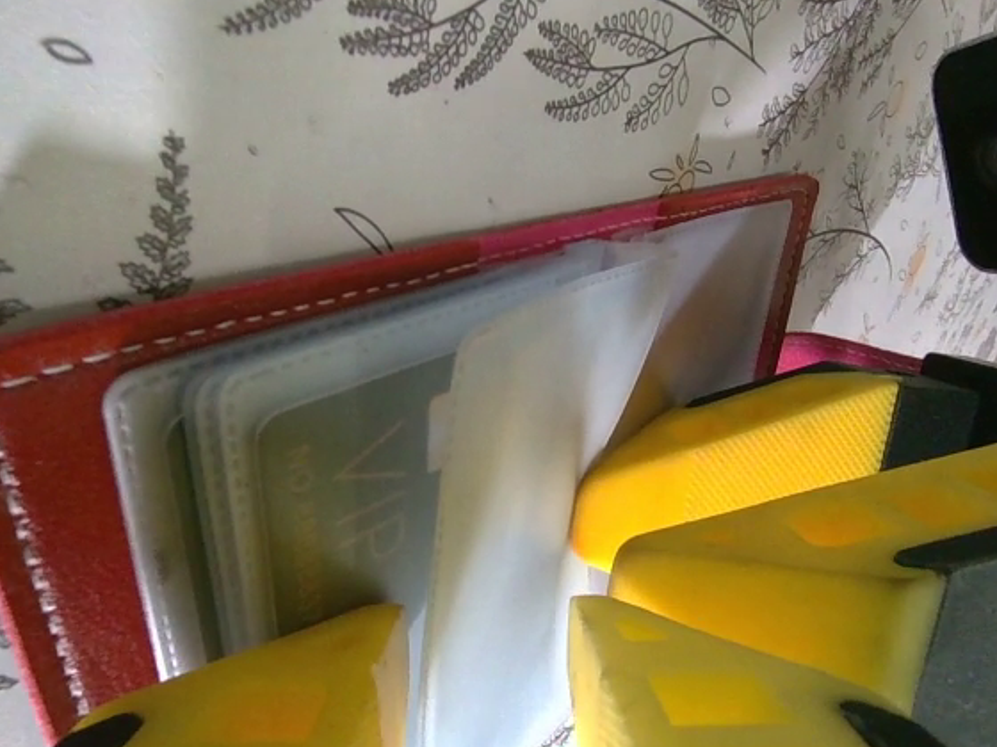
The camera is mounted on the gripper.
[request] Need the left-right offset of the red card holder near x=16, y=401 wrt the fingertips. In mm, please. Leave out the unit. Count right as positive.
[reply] -41
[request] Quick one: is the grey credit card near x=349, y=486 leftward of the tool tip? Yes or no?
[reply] Yes.
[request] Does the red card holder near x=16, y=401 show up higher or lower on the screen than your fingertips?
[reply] Higher.
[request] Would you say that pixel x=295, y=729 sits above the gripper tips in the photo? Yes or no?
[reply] No.
